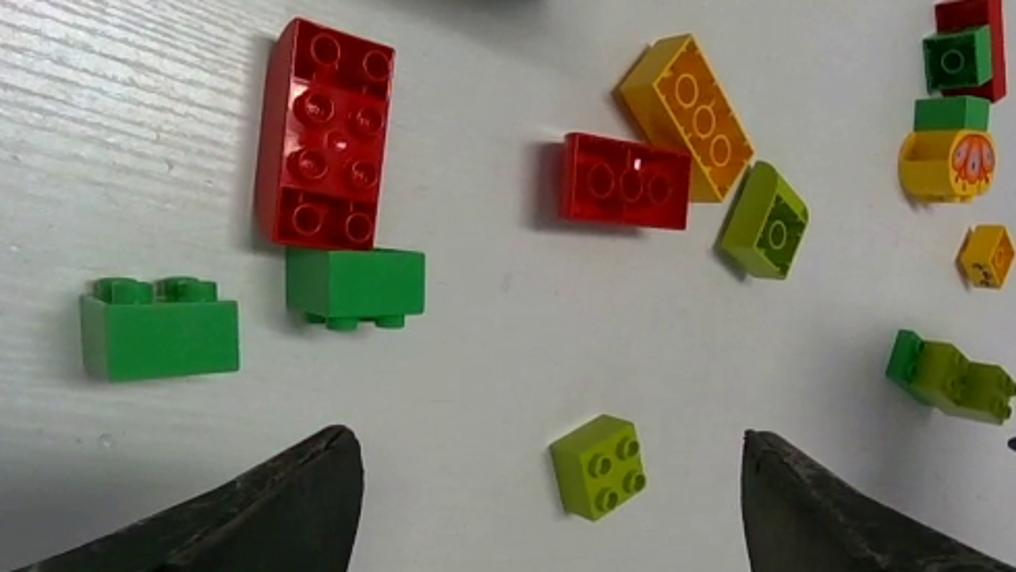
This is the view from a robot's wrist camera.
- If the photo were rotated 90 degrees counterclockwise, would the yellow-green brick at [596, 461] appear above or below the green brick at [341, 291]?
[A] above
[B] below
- A
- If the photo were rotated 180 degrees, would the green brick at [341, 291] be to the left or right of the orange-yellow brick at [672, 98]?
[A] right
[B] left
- A
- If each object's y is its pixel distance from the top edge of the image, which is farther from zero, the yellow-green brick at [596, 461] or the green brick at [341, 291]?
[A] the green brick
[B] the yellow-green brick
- B
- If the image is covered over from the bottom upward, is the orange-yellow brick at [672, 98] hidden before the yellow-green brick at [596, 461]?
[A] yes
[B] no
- B
